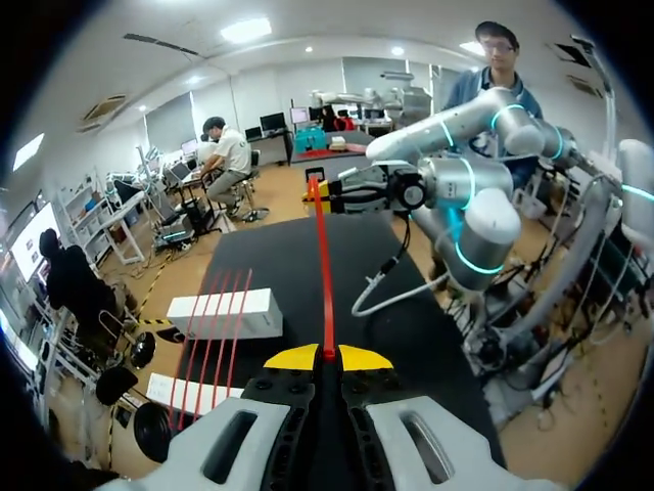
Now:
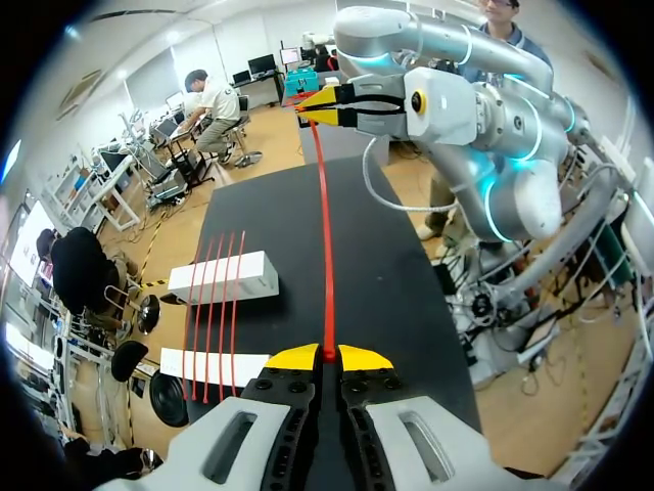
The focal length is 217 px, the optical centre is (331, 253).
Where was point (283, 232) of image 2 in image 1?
[289, 277]
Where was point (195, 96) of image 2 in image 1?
[209, 146]
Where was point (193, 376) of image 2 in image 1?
[182, 406]
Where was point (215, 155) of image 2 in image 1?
[223, 207]
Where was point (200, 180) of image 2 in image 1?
[208, 229]
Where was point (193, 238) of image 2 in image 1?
[196, 284]
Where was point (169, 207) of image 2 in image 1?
[174, 250]
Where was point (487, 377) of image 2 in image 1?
[501, 421]
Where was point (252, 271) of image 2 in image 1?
[257, 307]
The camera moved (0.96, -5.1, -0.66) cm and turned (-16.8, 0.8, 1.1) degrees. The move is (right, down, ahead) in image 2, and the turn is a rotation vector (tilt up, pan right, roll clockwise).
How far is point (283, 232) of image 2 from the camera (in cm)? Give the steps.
Match in image 1: (289, 277)
Lens distortion: small
Corrected for the turn = (289, 277) rotated by (16.8, -0.8, -1.1) degrees = (285, 214)
Disparity in y = 214 - 232 = -18 px
Pixels from centre = 214 - 253 = -39 px
Depth = (focal length · move down - pixels from centre · move ahead) / disparity = (217 · (-5.1) - (-39) · (-0.66)) / (-18) = (-1106.7 - 25.74) / (-18) = -1132.44 / (-18) = 62.9 cm
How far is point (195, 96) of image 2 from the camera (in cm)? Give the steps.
Match in image 1: (209, 146)
Lens distortion: too large to triangulate
Depth ≈ 277.3 cm
